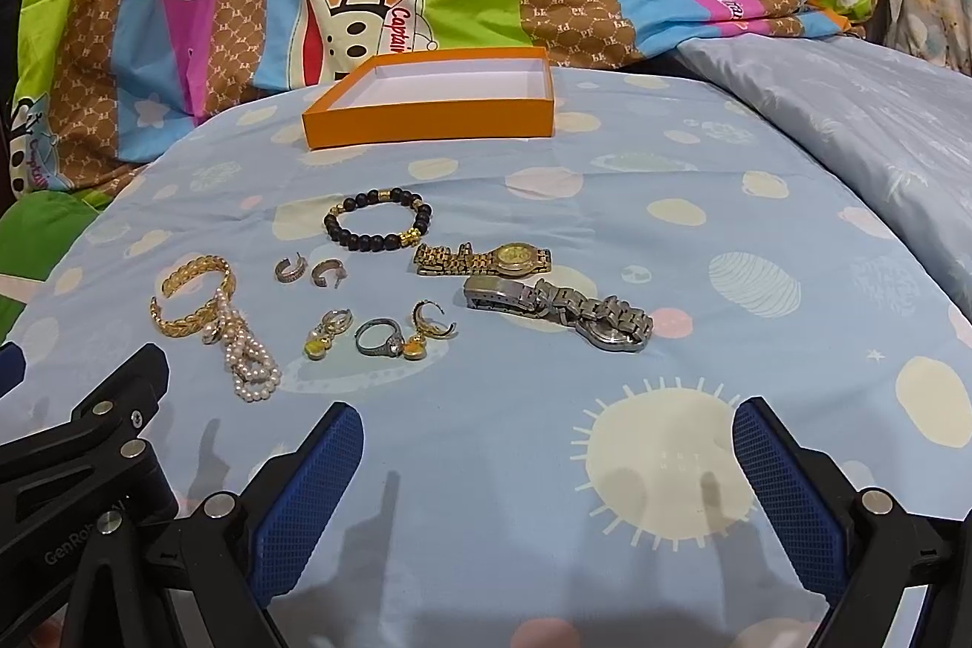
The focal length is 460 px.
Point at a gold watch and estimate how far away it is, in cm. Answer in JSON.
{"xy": [483, 258], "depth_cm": 22.4}
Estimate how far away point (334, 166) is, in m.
0.312
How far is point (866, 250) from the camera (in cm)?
24.0
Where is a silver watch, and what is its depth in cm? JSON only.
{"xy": [568, 314], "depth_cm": 19.4}
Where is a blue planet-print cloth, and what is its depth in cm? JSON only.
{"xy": [769, 300], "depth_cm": 20.5}
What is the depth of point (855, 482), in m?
0.131
